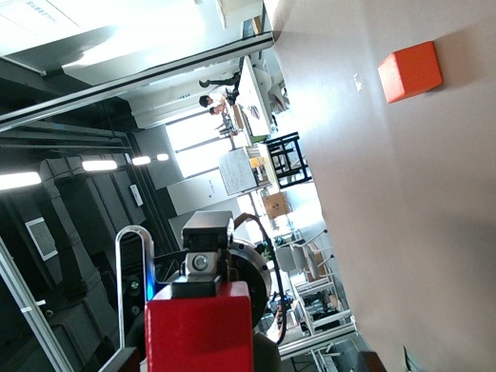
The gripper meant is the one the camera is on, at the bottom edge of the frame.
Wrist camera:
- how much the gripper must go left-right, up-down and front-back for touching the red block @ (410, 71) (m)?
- 0.162 meters to the right, 0.201 meters up and 0.266 meters forward in the hand's frame.
